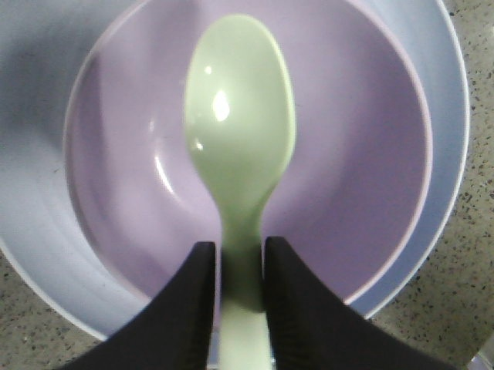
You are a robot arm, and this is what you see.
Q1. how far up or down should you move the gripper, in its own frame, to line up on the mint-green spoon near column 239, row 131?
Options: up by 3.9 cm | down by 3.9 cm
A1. up by 3.9 cm

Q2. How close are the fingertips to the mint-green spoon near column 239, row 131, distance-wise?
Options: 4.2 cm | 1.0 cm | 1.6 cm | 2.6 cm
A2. 4.2 cm

